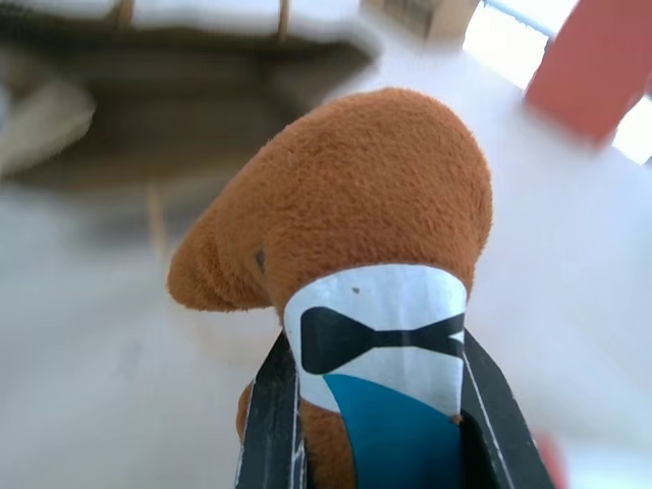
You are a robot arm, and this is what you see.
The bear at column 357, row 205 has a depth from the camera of 0.06 m.
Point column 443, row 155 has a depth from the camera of 0.07 m.
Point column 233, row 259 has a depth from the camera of 0.08 m.
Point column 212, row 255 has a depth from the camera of 0.09 m.
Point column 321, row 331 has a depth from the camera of 0.06 m.
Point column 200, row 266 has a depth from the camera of 0.09 m.
